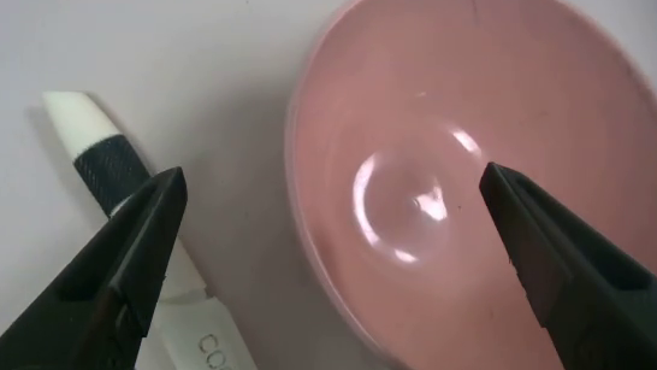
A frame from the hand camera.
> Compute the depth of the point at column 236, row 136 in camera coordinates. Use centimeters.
Somewhere near 16.9cm.
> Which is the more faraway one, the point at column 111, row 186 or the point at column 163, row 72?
That would be the point at column 163, row 72.
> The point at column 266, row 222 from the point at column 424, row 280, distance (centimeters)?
7.4cm
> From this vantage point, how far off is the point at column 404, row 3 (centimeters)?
Looks like 15.0cm.
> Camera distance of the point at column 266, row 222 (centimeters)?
About 16.4cm from the camera.
